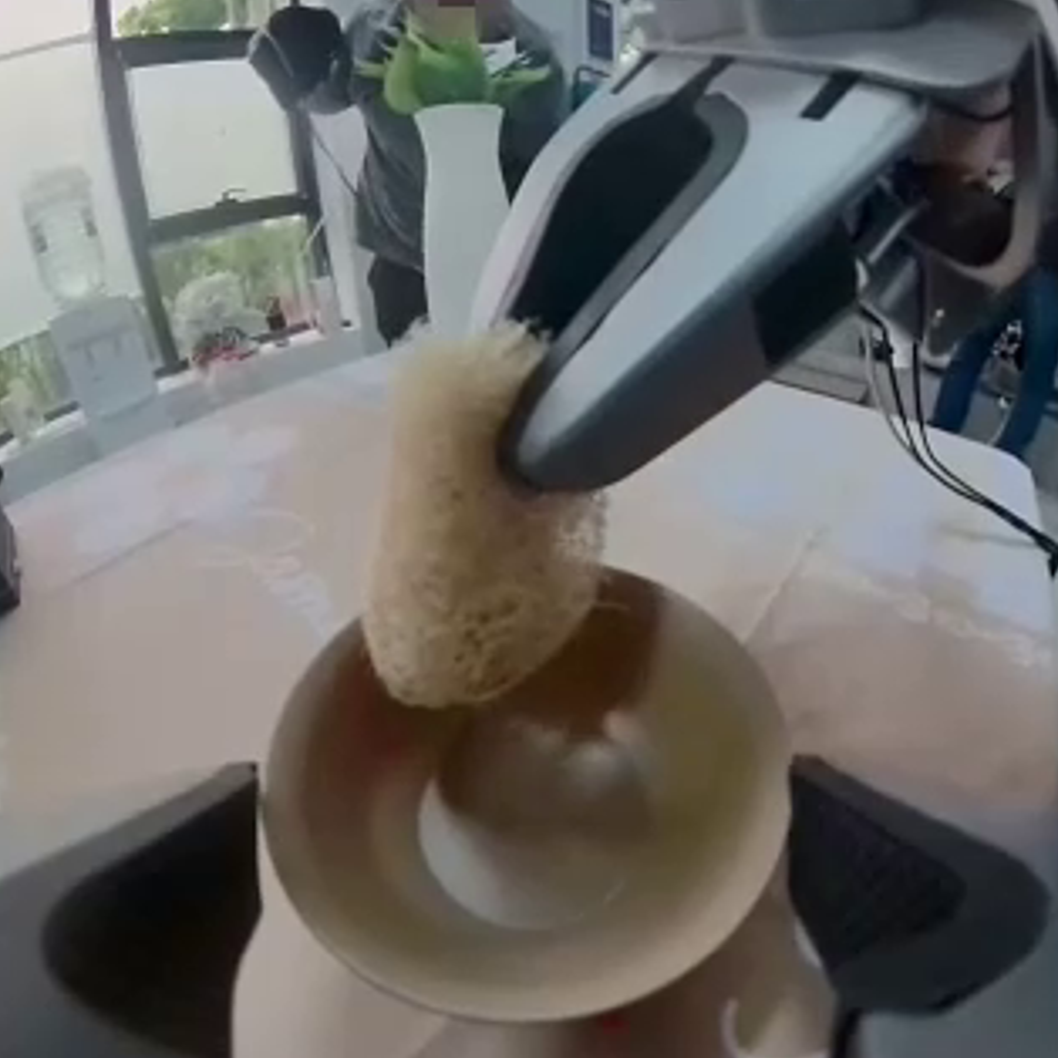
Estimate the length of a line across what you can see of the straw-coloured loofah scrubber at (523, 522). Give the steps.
Physical size ≈ 5.0 cm
Opposite edges: (383, 504), (600, 532)
Size in pixels = √((600 − 383)² + (532 − 504)²) = 219 px
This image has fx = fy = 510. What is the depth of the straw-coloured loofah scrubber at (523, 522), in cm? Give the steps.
Distance = focal length × physical size ÷ size in pixels = 510 × 5.0 ÷ 219 = 11.6 cm
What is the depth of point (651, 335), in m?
0.082
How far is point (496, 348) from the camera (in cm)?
9.6
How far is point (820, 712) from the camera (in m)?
0.152
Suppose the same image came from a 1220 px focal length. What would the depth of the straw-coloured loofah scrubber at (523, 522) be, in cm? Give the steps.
Distance = focal length × physical size ÷ size in pixels = 1220 × 5.0 ÷ 219 = 27.9 cm
